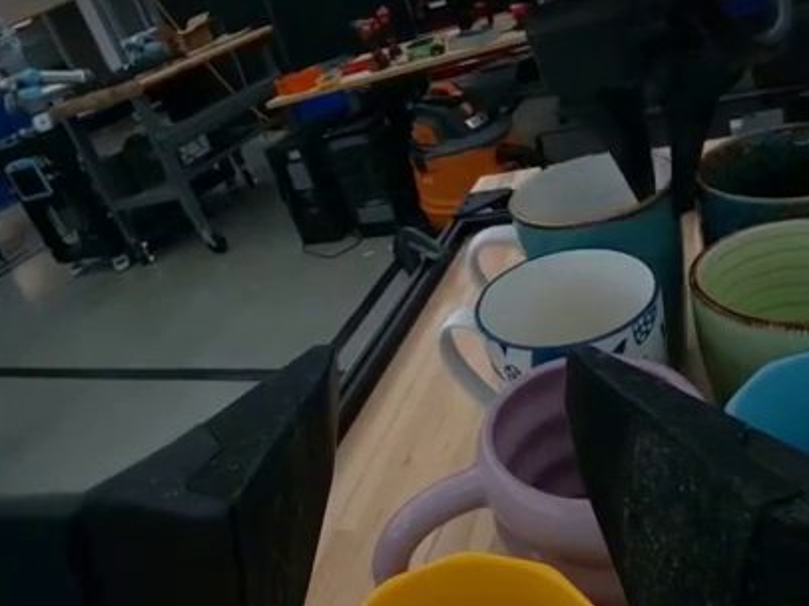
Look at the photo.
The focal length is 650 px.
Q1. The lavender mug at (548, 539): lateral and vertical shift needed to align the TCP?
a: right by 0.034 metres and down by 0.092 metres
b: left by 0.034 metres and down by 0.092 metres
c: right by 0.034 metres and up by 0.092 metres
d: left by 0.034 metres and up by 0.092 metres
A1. a

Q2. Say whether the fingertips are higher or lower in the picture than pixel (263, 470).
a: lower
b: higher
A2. b

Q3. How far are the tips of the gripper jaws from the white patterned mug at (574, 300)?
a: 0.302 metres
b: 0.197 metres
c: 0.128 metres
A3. b

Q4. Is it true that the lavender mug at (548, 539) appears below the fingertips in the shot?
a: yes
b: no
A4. a

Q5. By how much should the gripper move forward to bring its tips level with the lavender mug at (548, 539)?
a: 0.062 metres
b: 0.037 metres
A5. a

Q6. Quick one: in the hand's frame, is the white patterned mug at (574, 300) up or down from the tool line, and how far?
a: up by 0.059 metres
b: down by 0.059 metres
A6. b

